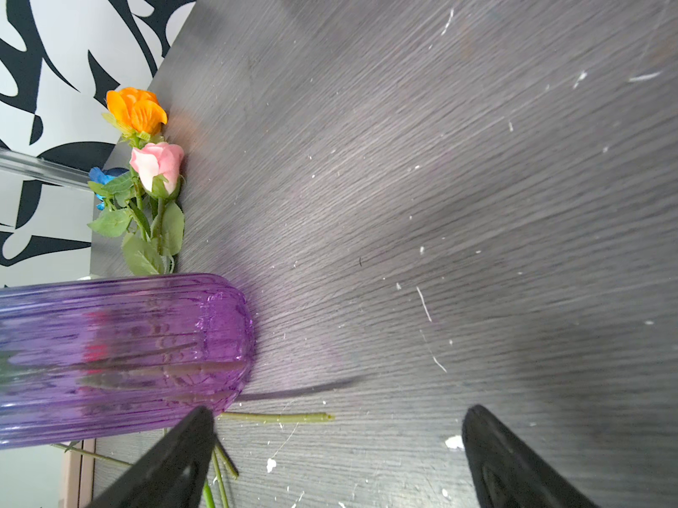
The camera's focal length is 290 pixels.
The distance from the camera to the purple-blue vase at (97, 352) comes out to 16 centimeters.
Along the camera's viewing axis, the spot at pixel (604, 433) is 9 centimeters out.
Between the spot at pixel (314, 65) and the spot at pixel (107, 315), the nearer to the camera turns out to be the spot at pixel (107, 315).
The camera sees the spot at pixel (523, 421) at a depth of 11 centimeters.
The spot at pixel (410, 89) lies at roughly 16 centimeters from the camera.
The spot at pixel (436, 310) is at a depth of 13 centimeters.
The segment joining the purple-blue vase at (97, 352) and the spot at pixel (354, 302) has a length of 15 centimeters.
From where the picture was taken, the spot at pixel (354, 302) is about 16 centimeters away.
